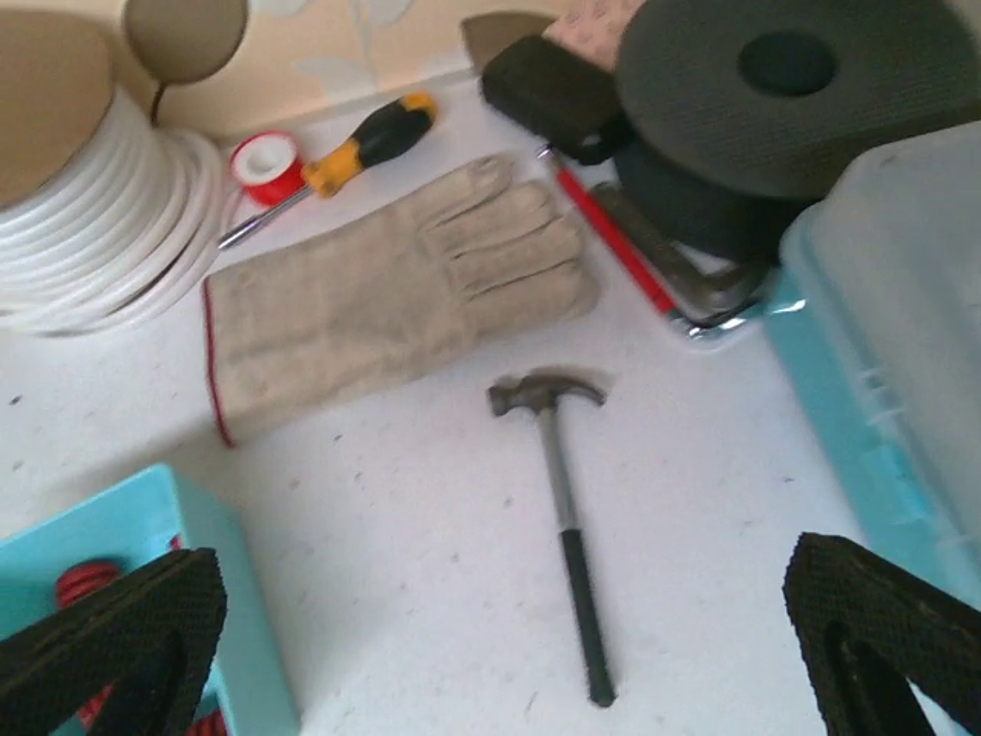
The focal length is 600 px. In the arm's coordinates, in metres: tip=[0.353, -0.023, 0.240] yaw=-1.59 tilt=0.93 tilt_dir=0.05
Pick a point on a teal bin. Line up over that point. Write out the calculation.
Teal bin: at (127, 525)
Where the gripper would land: (540, 632)
Gap right in the picture ≈ -0.211 m
Gap up in the picture ≈ 0.048 m
Picture right, in the arm's axes = (cos(yaw), sin(yaw)) = (cos(-1.59), sin(-1.59)) = (-0.019, -1.000)
Picture up, in the arm's axes = (-sin(yaw), cos(yaw)) = (1.000, -0.019)
Move = gap right · picture right + gap up · picture up = -0.211 · (-0.019, -1.000) + 0.048 · (1.000, -0.019) = (0.052, 0.210) m
Goal = tip + move = (0.353, -0.023) + (0.052, 0.210) = (0.405, 0.187) m
Distance to move = √(0.052² + 0.210²) = 0.216 m
Already lined up (within 0.02 m)? 0.216 ≥ 0.02, so no
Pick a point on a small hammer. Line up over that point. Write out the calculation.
Small hammer: at (537, 391)
Where the gripper would land: (540, 632)
Gap right in the picture ≈ 0.003 m
Gap up in the picture ≈ 0.123 m
Picture right, in the arm's axes = (cos(yaw), sin(yaw)) = (cos(-1.59), sin(-1.59)) = (-0.019, -1.000)
Picture up, in the arm's axes = (-sin(yaw), cos(yaw)) = (1.000, -0.019)
Move = gap right · picture right + gap up · picture up = 0.003 · (-0.019, -1.000) + 0.123 · (1.000, -0.019) = (0.123, -0.005) m
Goal = tip + move = (0.353, -0.023) + (0.123, -0.005) = (0.476, -0.028) m
Distance to move = √(0.123² + (-0.005)²) = 0.123 m
Already lined up (within 0.02 m)? 0.123 ≥ 0.02, so no
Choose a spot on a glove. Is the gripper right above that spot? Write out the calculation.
Glove: at (342, 315)
Where the gripper would land: (540, 632)
Gap right in the picture ≈ -0.115 m
Gap up in the picture ≈ 0.178 m
Picture right, in the arm's axes = (cos(yaw), sin(yaw)) = (cos(-1.59), sin(-1.59)) = (-0.019, -1.000)
Picture up, in the arm's axes = (-sin(yaw), cos(yaw)) = (1.000, -0.019)
Move = gap right · picture right + gap up · picture up = -0.115 · (-0.019, -1.000) + 0.178 · (1.000, -0.019) = (0.180, 0.112) m
Goal = tip + move = (0.353, -0.023) + (0.180, 0.112) = (0.533, 0.089) m
Distance to move = √(0.180² + 0.112²) = 0.212 m
Lined up (within 0.02 m)? 0.212 ≥ 0.02, so no
